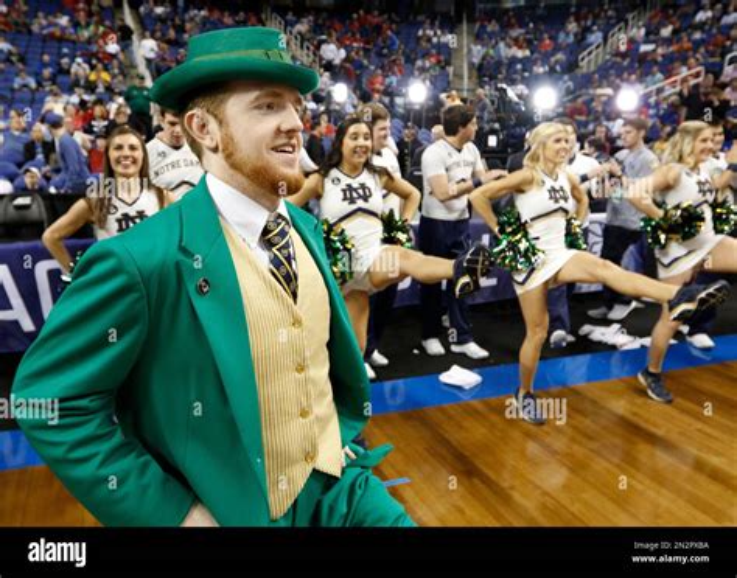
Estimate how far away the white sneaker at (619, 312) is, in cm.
516.4
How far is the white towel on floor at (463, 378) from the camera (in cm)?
380.7
